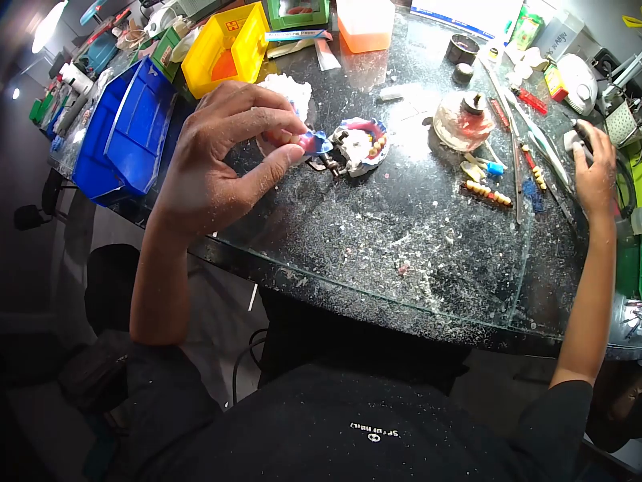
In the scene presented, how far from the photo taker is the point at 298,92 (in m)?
0.273

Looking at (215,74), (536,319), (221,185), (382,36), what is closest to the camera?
(221,185)

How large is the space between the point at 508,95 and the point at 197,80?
0.499 meters

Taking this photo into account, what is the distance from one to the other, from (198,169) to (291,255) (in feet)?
0.556

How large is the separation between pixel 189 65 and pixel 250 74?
0.103 m

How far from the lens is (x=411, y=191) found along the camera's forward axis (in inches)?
10.78

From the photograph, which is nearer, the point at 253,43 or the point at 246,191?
the point at 246,191

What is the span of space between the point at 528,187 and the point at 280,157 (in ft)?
1.080

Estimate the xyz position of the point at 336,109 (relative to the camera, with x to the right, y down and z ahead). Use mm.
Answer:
(18, -176, 299)

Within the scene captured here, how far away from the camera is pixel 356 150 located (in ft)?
0.892

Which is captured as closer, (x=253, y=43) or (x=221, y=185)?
(x=221, y=185)

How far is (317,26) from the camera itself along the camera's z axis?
32.9 cm

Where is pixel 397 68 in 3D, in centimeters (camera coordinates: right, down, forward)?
(11.1, -26.6, 29.7)

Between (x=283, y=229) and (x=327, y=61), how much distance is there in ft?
0.877

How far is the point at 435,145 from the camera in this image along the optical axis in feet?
0.912

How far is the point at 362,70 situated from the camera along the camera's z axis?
0.303m

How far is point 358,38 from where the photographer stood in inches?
10.98

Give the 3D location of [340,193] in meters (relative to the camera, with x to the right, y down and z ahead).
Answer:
(0.023, -0.055, 0.285)

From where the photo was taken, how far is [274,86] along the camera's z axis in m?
0.267

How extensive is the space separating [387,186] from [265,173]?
0.168 metres

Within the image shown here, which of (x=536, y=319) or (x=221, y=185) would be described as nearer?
(x=221, y=185)

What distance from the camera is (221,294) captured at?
3.561ft

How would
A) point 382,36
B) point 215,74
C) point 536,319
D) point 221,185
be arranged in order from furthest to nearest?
1. point 215,74
2. point 382,36
3. point 536,319
4. point 221,185
